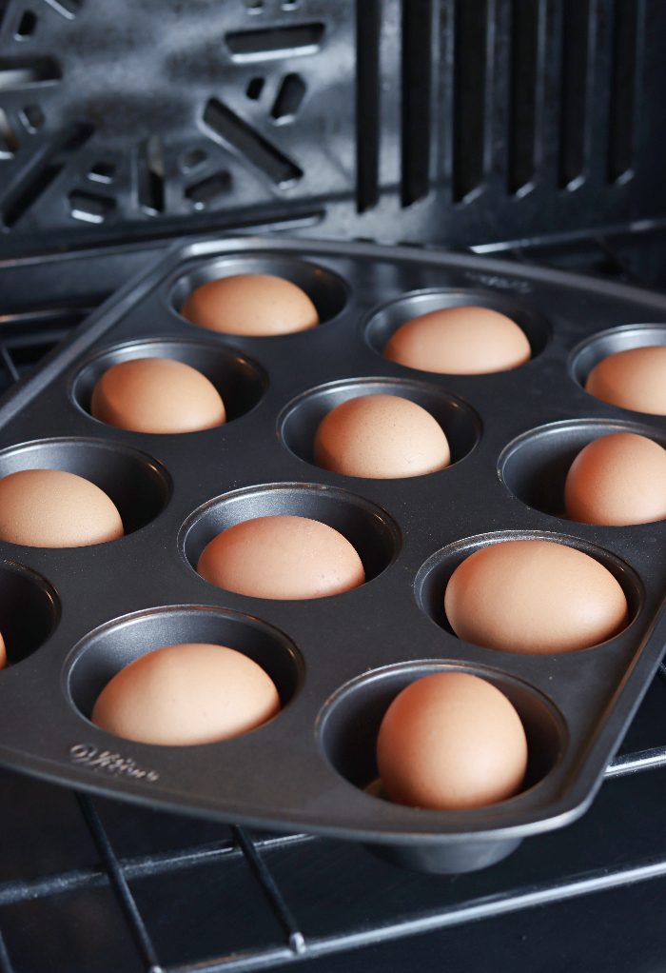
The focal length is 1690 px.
In the comparison between the brown egg at (186, 697) and the oven vent slot at (251, 144), the closer to the camera is the brown egg.
The object referred to as the oven vent slot at (251, 144) is roughly two inches long.
Lengthwise, the brown egg at (186, 697) comes in at around two inches.
